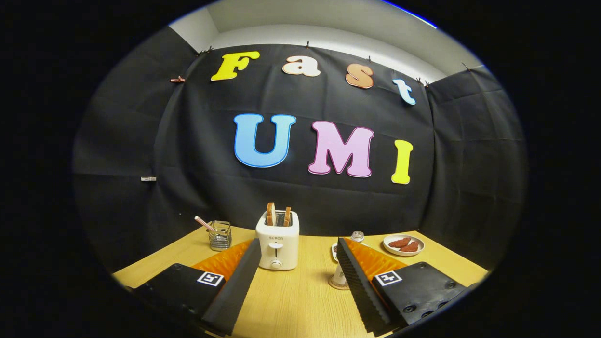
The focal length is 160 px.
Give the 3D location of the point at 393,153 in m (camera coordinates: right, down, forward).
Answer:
(0.557, -0.116, 0.825)

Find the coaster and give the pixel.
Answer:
(338,287)

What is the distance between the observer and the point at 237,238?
1.844ft

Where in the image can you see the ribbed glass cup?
(220, 235)

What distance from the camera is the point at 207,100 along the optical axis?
2.304 ft

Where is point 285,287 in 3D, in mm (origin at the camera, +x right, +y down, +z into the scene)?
(-41, 343, 291)

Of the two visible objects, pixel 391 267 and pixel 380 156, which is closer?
pixel 391 267

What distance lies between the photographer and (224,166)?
69.9cm

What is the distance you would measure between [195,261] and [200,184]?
465 mm

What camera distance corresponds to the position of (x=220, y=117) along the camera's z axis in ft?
2.332

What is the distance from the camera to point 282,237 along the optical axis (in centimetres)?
36.0

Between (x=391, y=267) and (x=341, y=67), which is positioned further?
(x=341, y=67)

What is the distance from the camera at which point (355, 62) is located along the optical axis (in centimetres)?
86.2

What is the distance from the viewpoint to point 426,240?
0.520 metres

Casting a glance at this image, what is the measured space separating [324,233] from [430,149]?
3.403ft

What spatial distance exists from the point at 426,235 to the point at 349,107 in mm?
1155

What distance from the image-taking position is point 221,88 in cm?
71.7

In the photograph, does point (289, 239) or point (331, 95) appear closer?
point (289, 239)

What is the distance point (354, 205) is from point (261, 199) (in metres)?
0.471
